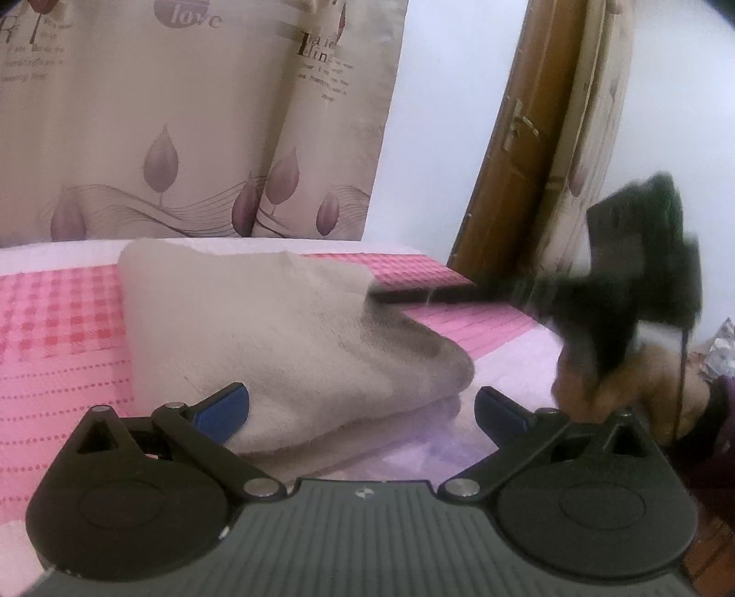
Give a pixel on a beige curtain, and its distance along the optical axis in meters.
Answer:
(183, 115), 0.365 meters

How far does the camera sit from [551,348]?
490mm

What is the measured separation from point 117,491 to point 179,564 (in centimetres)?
2.4

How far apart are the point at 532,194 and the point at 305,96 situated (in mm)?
1036

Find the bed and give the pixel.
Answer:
[59,330]

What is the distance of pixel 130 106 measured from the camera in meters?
0.31

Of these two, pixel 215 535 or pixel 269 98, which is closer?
pixel 215 535

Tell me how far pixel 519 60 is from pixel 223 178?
863 millimetres

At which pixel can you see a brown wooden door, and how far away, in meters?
[514, 151], 0.939 meters

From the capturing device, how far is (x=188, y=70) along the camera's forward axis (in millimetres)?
330

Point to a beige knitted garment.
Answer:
(285, 340)

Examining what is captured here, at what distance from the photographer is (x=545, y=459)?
0.07m

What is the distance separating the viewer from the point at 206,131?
1.309 feet

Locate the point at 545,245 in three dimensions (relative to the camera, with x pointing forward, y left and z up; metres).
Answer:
(1.183, -0.710, 0.230)

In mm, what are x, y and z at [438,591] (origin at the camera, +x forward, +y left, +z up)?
(35, -11, -41)

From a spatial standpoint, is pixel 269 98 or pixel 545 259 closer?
pixel 269 98

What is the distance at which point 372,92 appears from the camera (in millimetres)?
515

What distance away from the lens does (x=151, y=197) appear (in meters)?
0.40

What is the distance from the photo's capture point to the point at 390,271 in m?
0.57

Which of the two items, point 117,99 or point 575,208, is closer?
point 117,99

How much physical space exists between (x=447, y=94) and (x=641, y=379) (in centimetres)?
70.6
